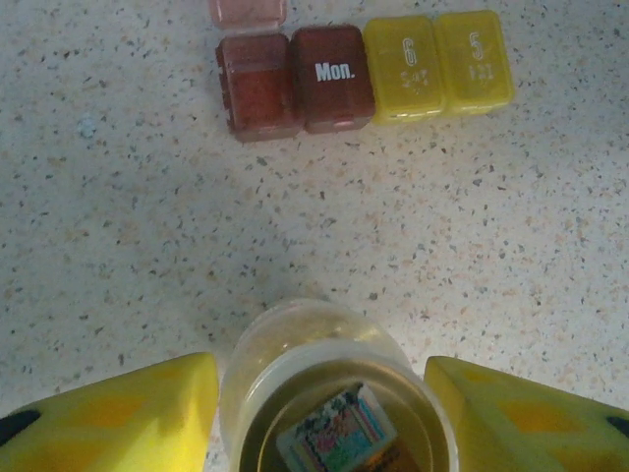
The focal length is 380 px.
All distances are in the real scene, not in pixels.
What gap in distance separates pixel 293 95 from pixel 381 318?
0.097 m

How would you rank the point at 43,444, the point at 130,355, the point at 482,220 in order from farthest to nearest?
the point at 482,220 > the point at 130,355 > the point at 43,444

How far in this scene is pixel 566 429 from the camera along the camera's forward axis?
6.2 cm

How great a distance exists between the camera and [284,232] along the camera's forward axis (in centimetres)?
16.1

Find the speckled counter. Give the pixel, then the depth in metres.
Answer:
(472, 226), 0.171 metres

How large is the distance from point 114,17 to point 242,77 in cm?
7.0

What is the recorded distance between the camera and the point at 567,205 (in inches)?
7.01

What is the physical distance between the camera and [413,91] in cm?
14.8

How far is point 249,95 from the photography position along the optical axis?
0.468 feet

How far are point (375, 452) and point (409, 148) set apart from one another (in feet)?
0.442

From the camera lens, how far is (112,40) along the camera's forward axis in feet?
0.526

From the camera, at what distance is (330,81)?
0.145 meters

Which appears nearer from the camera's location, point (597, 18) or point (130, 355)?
point (130, 355)

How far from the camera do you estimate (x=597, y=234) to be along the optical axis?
178mm

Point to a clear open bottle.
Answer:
[295, 334]

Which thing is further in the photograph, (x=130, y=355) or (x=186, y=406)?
(x=130, y=355)

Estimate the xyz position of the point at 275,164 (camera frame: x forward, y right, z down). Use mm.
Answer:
(164, -17, -30)

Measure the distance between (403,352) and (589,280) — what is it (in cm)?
9.6

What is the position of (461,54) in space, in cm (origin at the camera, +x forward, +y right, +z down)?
(15.2, 5.9, -7.2)
